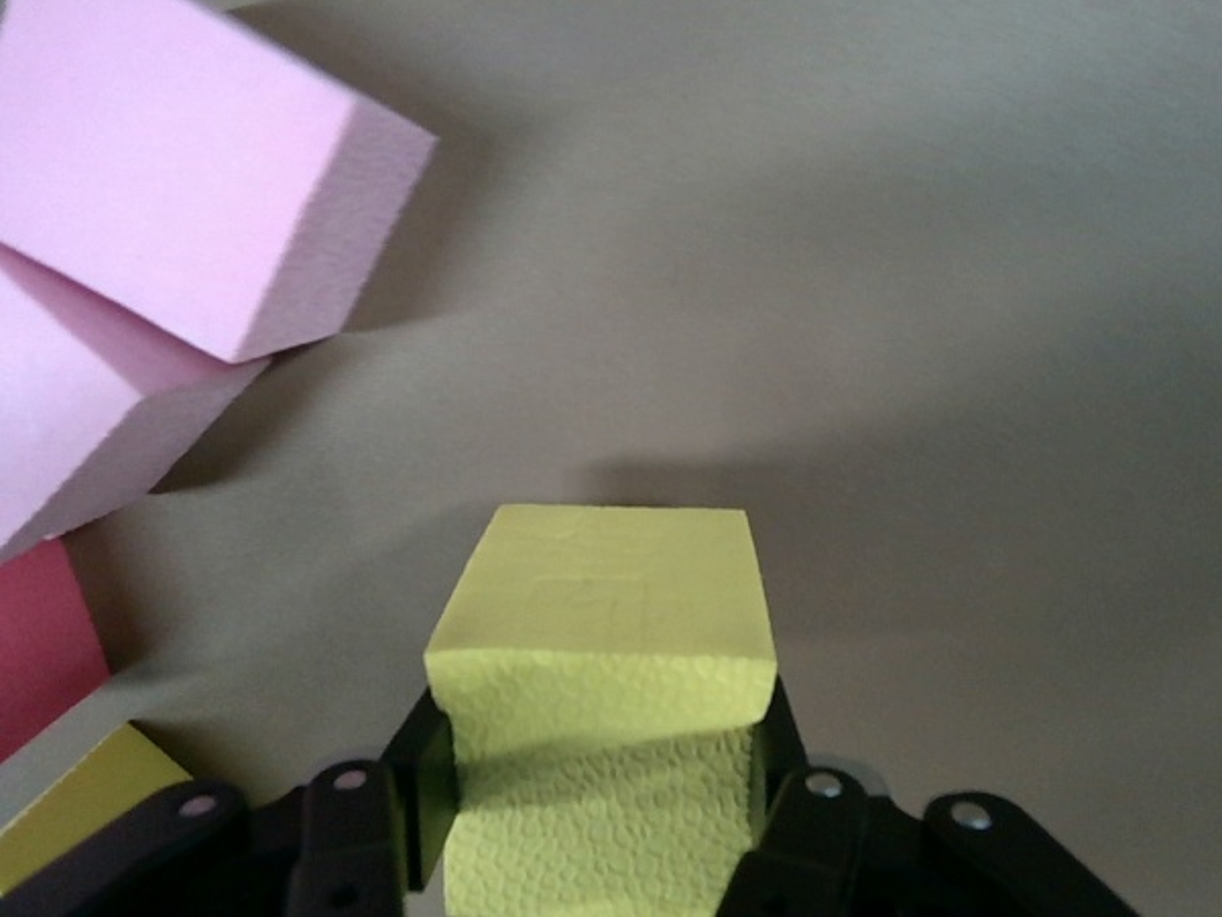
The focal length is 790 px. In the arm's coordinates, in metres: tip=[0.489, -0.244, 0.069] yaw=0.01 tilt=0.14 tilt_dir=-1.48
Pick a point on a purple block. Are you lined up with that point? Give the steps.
Purple block: pixel (192, 173)
Where the gripper would land: (607, 735)
Gap right in the picture ≈ -0.077 m
Gap up in the picture ≈ 0.114 m
Picture right, in the arm's axes = (cos(yaw), sin(yaw)) = (cos(0.01), sin(0.01)) = (1.000, 0.010)
Picture up, in the arm's axes = (-sin(yaw), cos(yaw)) = (-0.010, 1.000)
Move = gap right × picture right + gap up × picture up = -0.077 × (1.000, 0.010) + 0.114 × (-0.010, 1.000) = (-0.078, 0.113) m
New position = tip + move = (0.489, -0.244) + (-0.078, 0.113) = (0.411, -0.131) m
Length of the move = √((-0.078)² + 0.113²) = 0.137 m
Lined up (within 0.02 m)? 0.137 ≥ 0.02, so no
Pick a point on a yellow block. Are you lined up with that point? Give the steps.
Yellow block: pixel (125, 769)
Where the gripper would land: (607, 735)
Gap right in the picture ≈ -0.153 m
Gap up in the picture ≈ -0.052 m
Picture right, in the arm's axes = (cos(yaw), sin(yaw)) = (cos(0.01), sin(0.01)) = (1.000, 0.010)
Picture up, in the arm's axes = (-sin(yaw), cos(yaw)) = (-0.010, 1.000)
Move = gap right × picture right + gap up × picture up = -0.153 × (1.000, 0.010) + (-0.052) × (-0.010, 1.000) = (-0.152, -0.054) m
New position = tip + move = (0.489, -0.244) + (-0.152, -0.054) = (0.337, -0.298) m
Length of the move = √((-0.152)² + (-0.054)²) = 0.161 m
Lined up (within 0.02 m)? 0.161 ≥ 0.02, so no
